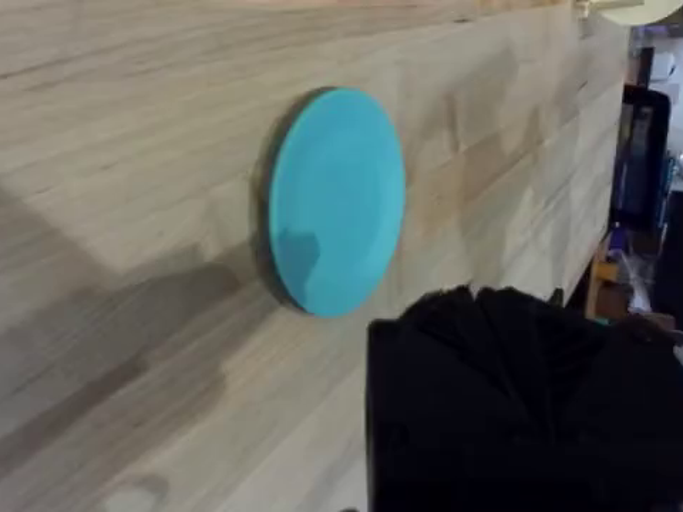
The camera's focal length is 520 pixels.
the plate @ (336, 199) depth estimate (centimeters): 26.3
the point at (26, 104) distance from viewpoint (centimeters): 14.6
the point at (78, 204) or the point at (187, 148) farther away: point at (187, 148)
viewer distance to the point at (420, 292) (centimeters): 37.2
